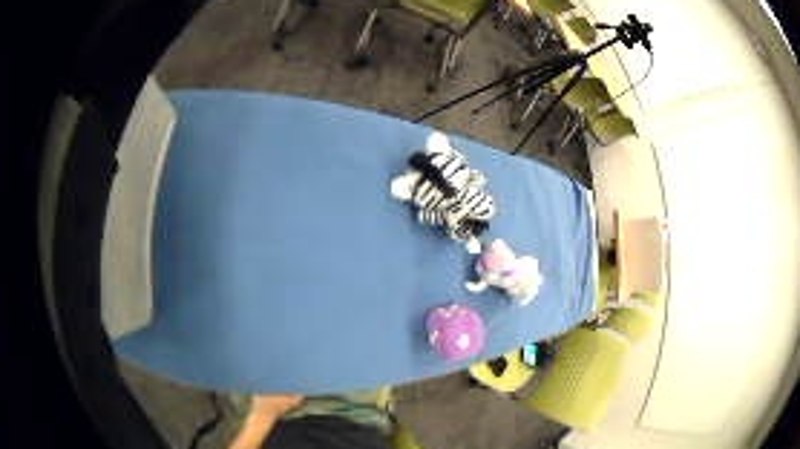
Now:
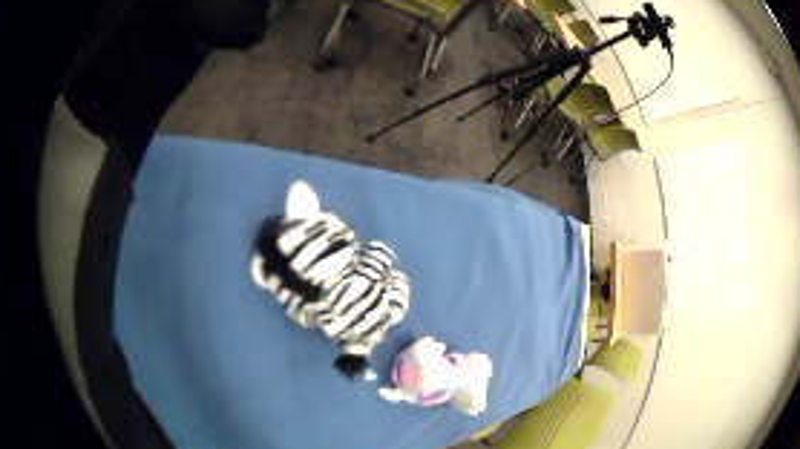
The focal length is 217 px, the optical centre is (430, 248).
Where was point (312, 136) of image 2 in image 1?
hidden
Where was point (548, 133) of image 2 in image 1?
[553, 124]
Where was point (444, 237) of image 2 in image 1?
[499, 182]
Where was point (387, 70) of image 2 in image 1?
[408, 68]
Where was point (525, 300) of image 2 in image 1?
[550, 235]
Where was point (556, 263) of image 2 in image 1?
[569, 212]
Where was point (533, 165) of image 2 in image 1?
[541, 151]
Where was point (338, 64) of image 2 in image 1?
[367, 64]
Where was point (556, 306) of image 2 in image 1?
[572, 247]
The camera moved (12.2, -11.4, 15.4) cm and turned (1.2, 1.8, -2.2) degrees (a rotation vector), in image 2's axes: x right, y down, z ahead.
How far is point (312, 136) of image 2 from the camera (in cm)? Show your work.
Same point in image 1: hidden, so can't triangulate
Depth by eye: about 83.1 cm
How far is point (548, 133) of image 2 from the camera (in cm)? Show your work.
Same point in image 1: (553, 124)
Lens distortion: too large to triangulate
Depth by eye: about 172.0 cm
